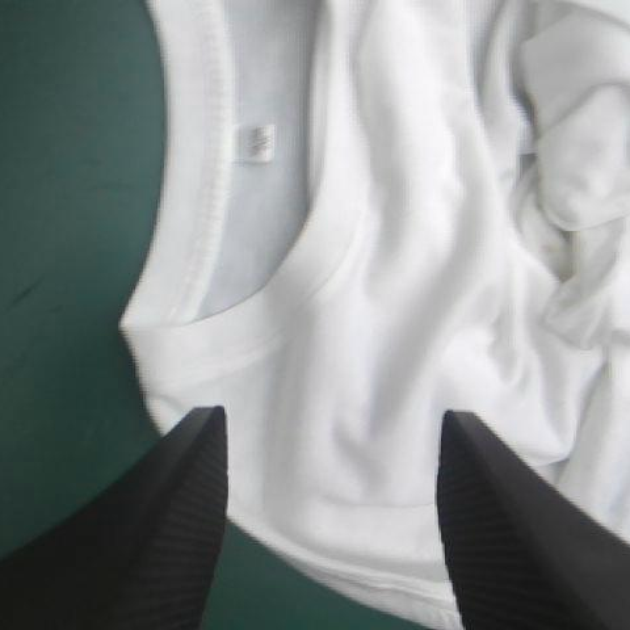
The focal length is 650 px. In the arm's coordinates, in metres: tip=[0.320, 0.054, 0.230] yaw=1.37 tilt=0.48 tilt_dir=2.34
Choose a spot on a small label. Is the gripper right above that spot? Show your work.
Small label: pixel (252, 138)
Spot straight below the gripper: (227, 371)
Error right in the picture ≈ 0.006 m
Error up in the picture ≈ 0.092 m
Picture right, in the arm's axes = (cos(yaw), sin(yaw)) = (cos(1.37), sin(1.37)) = (0.199, 0.980)
Picture up, in the arm's axes = (-sin(yaw), cos(yaw)) = (-0.980, 0.199)
Move = error right * picture right + error up * picture up = 0.006 * (0.199, 0.980) + 0.092 * (-0.980, 0.199) = (-0.089, 0.024) m
Goal = tip + move = (0.320, 0.054) + (-0.089, 0.024) = (0.231, 0.078) m
Length of the move = sqrt((-0.089)^2 + 0.024^2) = 0.092 m
Lined up (within 0.02 m)? 0.092 >= 0.02, so no
